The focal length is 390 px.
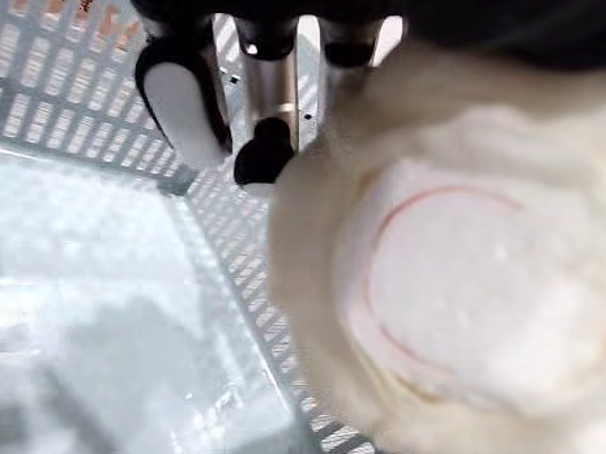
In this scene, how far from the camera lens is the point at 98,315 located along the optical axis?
25.5 centimetres

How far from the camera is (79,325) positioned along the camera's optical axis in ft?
0.798

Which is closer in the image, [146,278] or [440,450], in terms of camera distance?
[440,450]

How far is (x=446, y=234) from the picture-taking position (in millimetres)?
67

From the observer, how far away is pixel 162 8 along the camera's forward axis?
0.078m

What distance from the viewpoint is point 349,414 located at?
0.085 m

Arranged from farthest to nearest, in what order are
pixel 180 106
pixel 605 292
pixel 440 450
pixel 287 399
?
pixel 287 399, pixel 180 106, pixel 440 450, pixel 605 292

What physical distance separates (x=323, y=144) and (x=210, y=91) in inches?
1.49

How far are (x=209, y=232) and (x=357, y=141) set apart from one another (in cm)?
30.5

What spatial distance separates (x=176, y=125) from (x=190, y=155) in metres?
0.012

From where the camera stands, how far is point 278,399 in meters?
0.292

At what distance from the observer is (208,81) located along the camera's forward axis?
0.096 metres

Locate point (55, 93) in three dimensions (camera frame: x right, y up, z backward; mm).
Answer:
(-164, 89, -272)

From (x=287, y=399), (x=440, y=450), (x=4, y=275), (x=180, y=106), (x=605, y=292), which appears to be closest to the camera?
(x=605, y=292)

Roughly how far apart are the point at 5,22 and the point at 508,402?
0.962 ft

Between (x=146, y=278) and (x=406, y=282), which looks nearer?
(x=406, y=282)

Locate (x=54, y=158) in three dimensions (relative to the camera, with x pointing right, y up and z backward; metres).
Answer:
(-0.188, 0.052, -0.310)

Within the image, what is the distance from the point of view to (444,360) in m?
0.068

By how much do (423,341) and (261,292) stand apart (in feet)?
0.861

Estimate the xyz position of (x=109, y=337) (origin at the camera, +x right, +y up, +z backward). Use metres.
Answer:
(-0.120, -0.068, -0.250)

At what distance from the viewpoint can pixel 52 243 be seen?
26.7 centimetres
